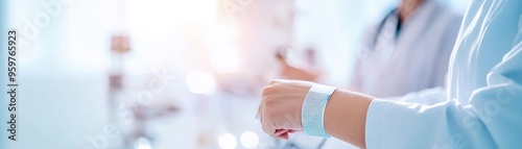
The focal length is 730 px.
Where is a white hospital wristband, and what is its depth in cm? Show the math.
Location: (315, 109)
Edge pixels: (312, 135), (319, 84)
Size in the image = √((319 - 312)² + (135 - 84)²) = 51 px
Actual size ≈ 6.3 cm
Distance from the camera = focal length · actual size / size in the image = 730 · 6.3 / 51 = 90.2 cm
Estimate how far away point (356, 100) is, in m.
0.881
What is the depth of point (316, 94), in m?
0.890
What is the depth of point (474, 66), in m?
0.912
